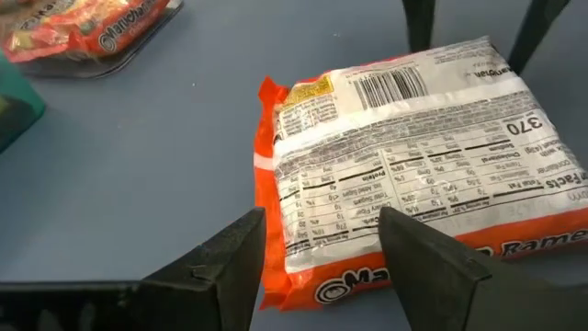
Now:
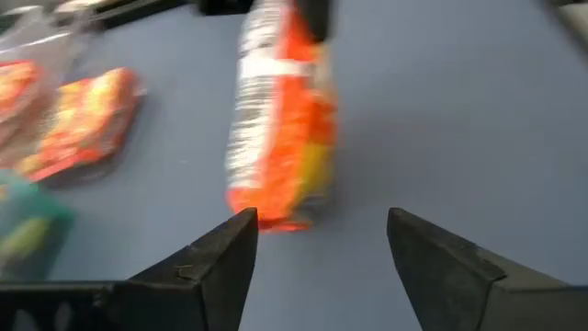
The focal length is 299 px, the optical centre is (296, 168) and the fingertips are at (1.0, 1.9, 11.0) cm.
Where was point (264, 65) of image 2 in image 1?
out of view
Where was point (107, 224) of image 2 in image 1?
[76, 128]
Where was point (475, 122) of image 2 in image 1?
out of view
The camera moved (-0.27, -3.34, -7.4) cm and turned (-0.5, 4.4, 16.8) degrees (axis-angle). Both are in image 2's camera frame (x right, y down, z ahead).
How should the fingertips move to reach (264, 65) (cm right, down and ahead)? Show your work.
Match in image 1: out of view, so can't triangulate
Estimated depth ≈ 13.1 cm
Right of the camera = (x - centre x) * depth / focal length = (264 - 296) * 13.1 / 299 = -1.4 cm
Down from the camera = (y - centre y) * depth / focal length = (65 - 168) * 13.1 / 299 = -4.5 cm
Offset = (right, down, depth) - fingertips = (-1.4, -4.5, 13.1) - (1.0, 1.9, 11.0) = (-2.4, -6.4, 2.1) cm
Between the fingers? no
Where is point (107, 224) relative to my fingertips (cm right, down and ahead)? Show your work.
Match in image 1: (76, 128)
Lens distortion: small
With the camera's turn undone = (76, 128) rotated by (0.5, -4.4, -16.8) degrees = (36, 196)
Shift in x = 36 - 107 = -71 px
Pixels from centre = 36 - 296 = -260 px
Depth = (focal length * move right - pixels from centre * move ahead) / shift = (299 * (-0.27) - (-260) * (-7.4)) / (-71) = (-80.73 - 1924) / (-71) = -2004.73 / (-71) = 28.2 cm
Right of the camera ≈ -18.0 cm
Down from the camera ≈ 5.4 cm
Offset = (right, down, depth) - fingertips = (-18.0, 5.4, 28.2) - (1.0, 1.9, 11.0) = (-19.0, 3.5, 17.2) cm
Between the fingers? no
